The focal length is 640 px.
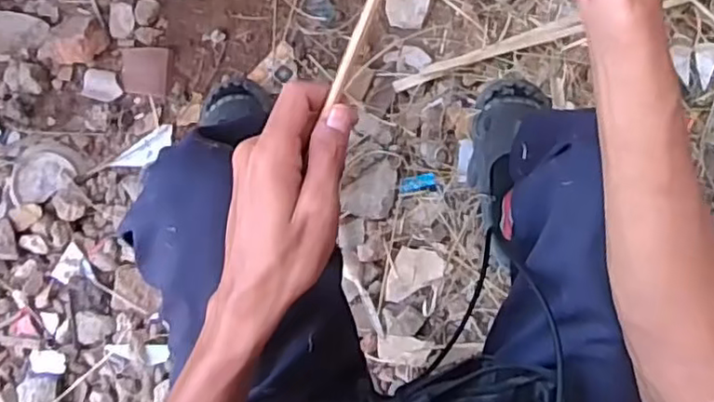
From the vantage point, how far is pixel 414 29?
1.10 meters

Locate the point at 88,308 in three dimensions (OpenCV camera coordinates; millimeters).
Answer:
(-439, 178, 1122)

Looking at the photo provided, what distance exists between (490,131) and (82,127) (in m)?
0.71

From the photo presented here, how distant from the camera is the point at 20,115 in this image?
120.5cm

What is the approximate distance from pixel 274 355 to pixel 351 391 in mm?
72

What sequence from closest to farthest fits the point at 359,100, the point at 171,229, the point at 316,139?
1. the point at 316,139
2. the point at 171,229
3. the point at 359,100

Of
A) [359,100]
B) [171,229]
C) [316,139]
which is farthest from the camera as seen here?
[359,100]

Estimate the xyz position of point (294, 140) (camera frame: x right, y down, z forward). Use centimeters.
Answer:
(-3.5, -3.6, 38.6)

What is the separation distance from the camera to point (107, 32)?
1.18m

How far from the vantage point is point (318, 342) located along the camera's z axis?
0.56 m

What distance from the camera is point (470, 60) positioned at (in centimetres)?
105.3

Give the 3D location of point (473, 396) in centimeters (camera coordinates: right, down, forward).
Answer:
(9.6, 15.7, 51.2)

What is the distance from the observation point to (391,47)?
43.23 inches

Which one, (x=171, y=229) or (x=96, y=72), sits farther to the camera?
(x=96, y=72)

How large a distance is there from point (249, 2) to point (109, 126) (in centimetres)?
32.7

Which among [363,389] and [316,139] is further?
[363,389]

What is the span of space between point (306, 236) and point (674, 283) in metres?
0.24

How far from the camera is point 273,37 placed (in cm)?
114.4

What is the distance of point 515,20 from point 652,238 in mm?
736

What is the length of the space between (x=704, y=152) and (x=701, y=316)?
2.285 feet

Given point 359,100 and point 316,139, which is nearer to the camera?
point 316,139

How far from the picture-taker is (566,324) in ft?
1.66

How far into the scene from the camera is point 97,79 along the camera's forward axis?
1.18m
